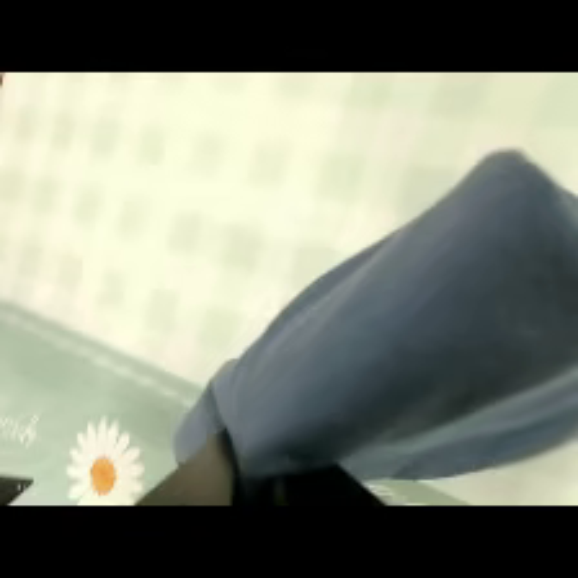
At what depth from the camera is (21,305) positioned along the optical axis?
29.71 inches

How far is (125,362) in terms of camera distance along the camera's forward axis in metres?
0.648

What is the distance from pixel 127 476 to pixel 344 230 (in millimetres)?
349

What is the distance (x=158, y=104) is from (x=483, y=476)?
19.07 inches

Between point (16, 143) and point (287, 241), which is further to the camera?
point (16, 143)

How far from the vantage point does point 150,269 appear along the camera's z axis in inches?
24.86

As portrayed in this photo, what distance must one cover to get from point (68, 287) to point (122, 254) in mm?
96

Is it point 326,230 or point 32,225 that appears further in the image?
point 32,225

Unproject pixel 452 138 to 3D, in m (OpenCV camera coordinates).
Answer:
(0.155, -0.141, 0.455)

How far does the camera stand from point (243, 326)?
560 mm

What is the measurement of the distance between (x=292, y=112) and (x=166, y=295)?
22.1 centimetres

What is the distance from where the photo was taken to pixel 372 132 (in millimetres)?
492

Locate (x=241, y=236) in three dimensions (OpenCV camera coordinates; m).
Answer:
(-0.009, -0.081, 0.565)

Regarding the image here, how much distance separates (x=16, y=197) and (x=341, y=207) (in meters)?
0.471

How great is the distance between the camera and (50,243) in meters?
0.730

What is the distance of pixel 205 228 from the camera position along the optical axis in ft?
1.940

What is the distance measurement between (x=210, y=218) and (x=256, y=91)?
12.7cm

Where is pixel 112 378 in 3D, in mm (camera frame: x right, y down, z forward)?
(-154, 63, 658)

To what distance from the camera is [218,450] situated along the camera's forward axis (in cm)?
17.1

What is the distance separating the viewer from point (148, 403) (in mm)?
625

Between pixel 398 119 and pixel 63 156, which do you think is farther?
pixel 63 156
